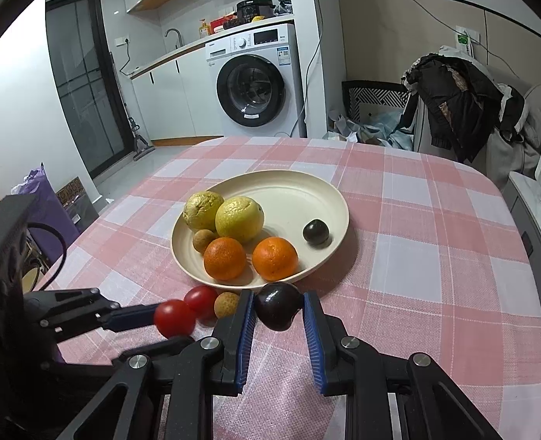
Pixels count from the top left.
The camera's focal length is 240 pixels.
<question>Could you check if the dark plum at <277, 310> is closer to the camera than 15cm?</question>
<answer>yes</answer>
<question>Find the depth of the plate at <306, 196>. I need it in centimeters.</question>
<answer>30.0cm</answer>
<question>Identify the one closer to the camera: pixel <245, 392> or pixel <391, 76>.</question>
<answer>pixel <245, 392></answer>
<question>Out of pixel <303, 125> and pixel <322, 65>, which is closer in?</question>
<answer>pixel <322, 65></answer>
